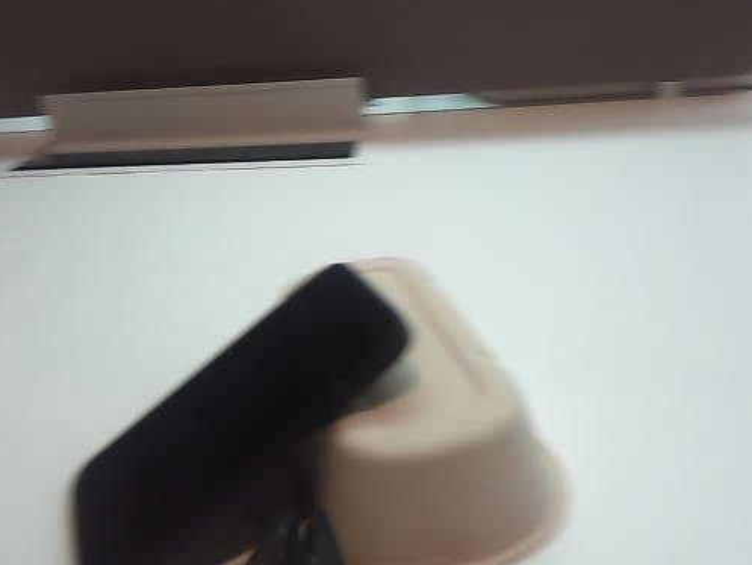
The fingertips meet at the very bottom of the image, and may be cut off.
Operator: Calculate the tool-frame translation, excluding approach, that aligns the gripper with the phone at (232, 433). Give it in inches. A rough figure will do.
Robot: Left by 2 in and down by 5 in
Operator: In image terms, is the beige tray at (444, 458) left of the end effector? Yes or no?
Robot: No
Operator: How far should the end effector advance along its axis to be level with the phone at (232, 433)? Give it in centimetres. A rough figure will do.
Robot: 14 cm
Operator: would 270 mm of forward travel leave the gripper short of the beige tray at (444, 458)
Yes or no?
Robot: No
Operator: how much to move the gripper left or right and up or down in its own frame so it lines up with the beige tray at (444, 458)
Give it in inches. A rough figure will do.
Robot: Right by 1 in and down by 5 in
